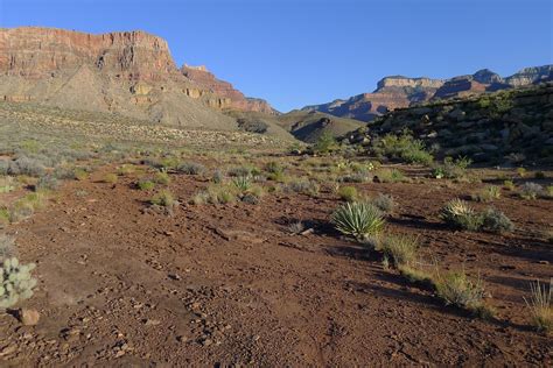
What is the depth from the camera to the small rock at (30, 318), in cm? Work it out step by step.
Opposite edges: (18, 316), (40, 316)
Physical size across the line of sight ≈ 23.4 cm
Size in pixels = 40 - 18 = 22 px
Focal length ≈ 460 px
Depth = focal length · physical size / size in pixels = 460 · 23.4 / 22 = 489.3 cm
